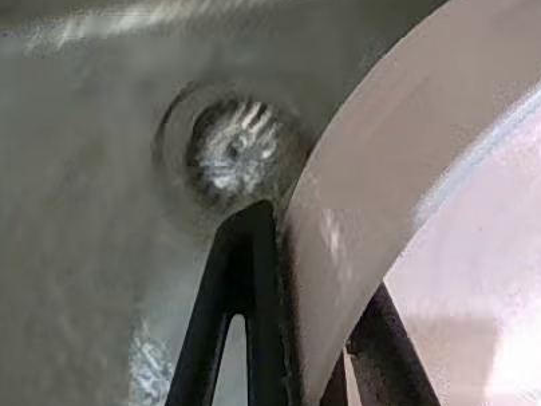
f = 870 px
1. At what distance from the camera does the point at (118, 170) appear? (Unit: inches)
Its depth is about 20.4 in.
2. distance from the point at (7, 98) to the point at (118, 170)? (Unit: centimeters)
It comes to 7.9 cm.
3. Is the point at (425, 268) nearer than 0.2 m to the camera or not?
yes
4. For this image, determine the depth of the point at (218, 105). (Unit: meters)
Depth: 0.548 m.
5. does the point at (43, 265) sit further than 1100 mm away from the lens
no
